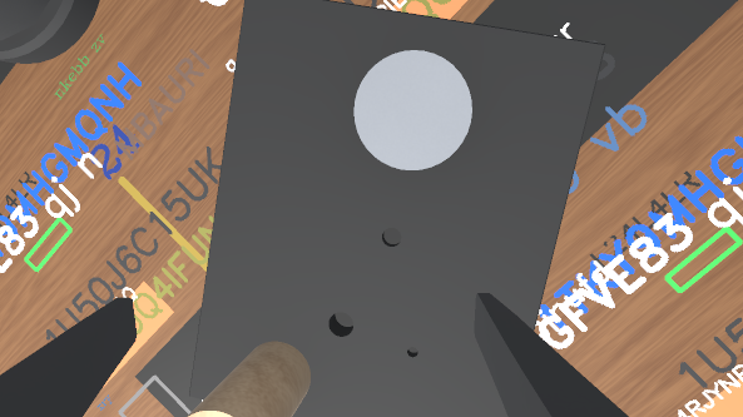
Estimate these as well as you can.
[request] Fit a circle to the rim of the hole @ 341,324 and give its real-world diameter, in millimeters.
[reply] 10mm
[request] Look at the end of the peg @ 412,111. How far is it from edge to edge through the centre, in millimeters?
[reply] 38mm
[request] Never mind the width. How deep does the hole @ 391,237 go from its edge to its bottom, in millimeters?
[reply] 5mm
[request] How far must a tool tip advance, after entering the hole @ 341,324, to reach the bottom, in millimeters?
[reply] 12mm
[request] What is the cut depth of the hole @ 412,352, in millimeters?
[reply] 5mm
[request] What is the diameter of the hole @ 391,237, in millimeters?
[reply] 7mm
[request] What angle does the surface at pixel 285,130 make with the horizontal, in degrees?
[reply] 0 deg
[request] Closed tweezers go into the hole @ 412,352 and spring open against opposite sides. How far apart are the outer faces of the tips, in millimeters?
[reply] 4mm
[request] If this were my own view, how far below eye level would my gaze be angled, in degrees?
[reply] 79 deg
